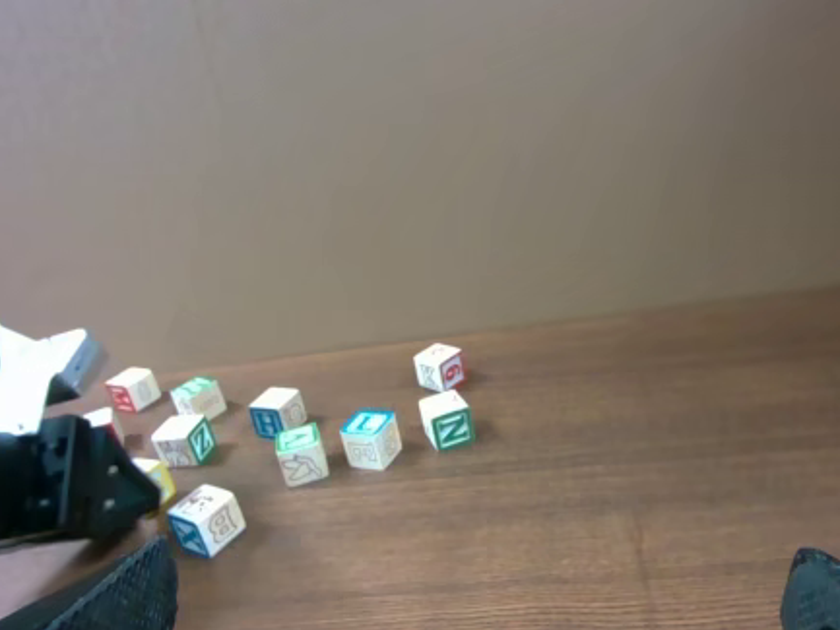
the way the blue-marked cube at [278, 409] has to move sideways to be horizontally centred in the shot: right.
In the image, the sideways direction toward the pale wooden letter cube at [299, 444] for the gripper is left.
